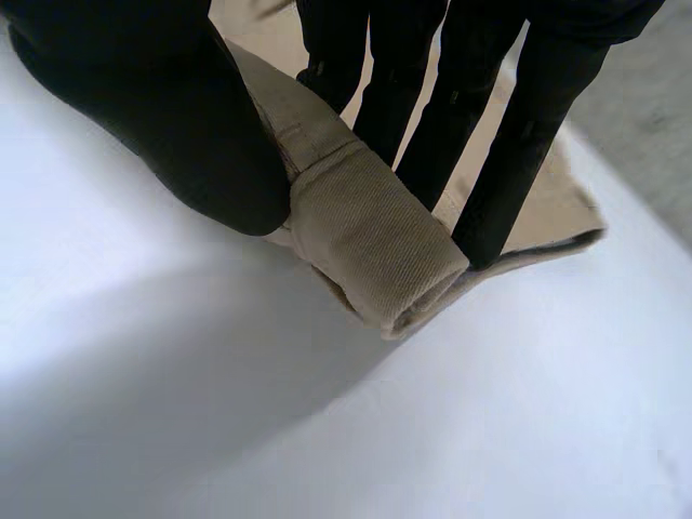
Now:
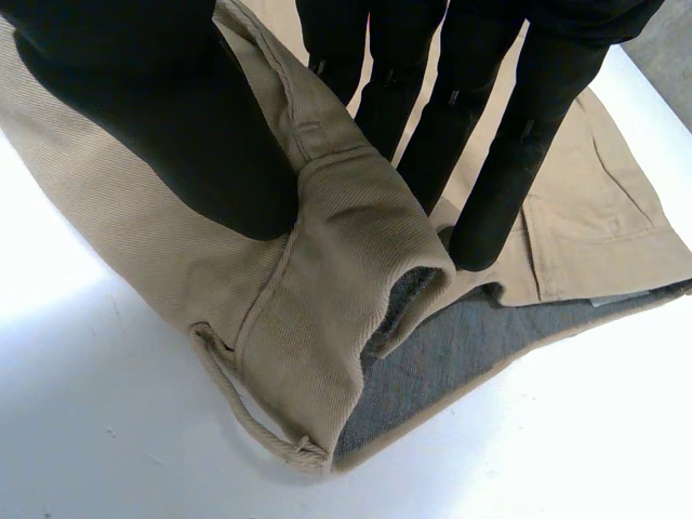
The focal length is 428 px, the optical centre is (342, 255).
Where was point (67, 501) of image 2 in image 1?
out of view
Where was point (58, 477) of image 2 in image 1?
out of view
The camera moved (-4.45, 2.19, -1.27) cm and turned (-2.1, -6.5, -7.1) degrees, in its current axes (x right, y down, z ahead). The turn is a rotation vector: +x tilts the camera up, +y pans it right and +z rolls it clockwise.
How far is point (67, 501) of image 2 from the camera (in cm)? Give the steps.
In image 1: out of view, so can't triangulate
Depth by eye: about 10.4 cm
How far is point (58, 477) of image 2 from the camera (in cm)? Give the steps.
In image 1: out of view, so can't triangulate
Depth by eye: about 10.5 cm
